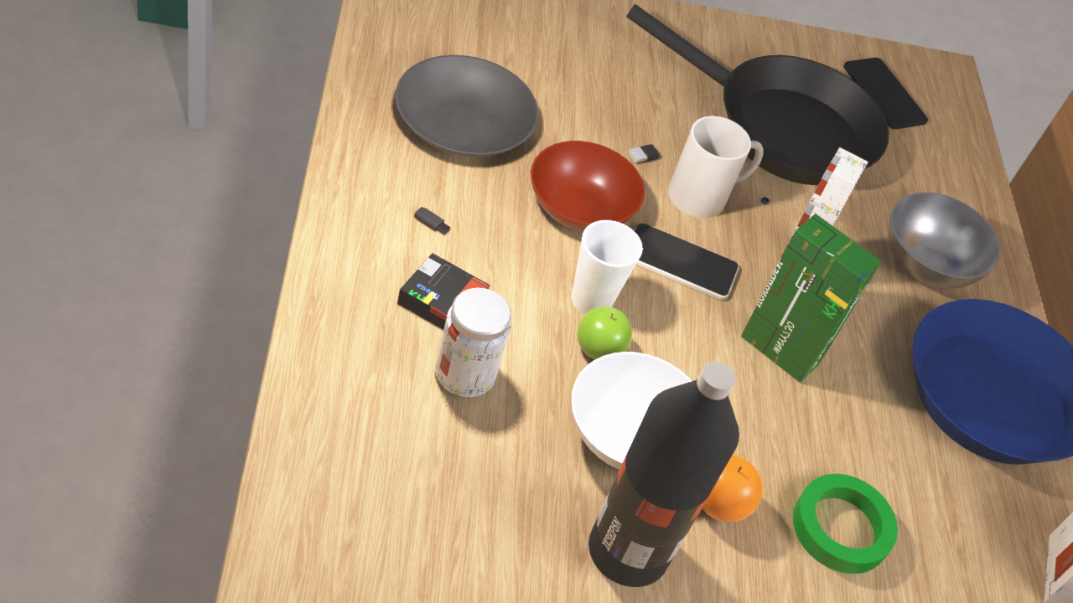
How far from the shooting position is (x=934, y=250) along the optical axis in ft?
5.762

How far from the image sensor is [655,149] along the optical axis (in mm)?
1760

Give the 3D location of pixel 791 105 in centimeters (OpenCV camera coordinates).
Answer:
(36.7, -28.1, 189.1)

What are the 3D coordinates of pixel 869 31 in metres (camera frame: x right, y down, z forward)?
(0.915, -0.742, 3.612)

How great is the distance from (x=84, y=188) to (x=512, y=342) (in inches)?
59.68

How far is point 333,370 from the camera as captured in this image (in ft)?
4.742

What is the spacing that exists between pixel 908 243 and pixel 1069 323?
440mm

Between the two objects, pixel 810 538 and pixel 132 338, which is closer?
pixel 810 538

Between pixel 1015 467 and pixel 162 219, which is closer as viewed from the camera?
pixel 1015 467

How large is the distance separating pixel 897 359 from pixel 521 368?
47.9cm

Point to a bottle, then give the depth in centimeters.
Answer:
[666, 478], 119.7 centimeters

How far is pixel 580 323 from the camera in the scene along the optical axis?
150.9 centimetres

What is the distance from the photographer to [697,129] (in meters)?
1.683

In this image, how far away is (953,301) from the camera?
5.392 feet

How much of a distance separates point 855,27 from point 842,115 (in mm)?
1833

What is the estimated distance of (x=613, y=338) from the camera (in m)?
1.487

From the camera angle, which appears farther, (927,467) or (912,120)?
(912,120)

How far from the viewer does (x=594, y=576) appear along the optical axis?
1348 millimetres
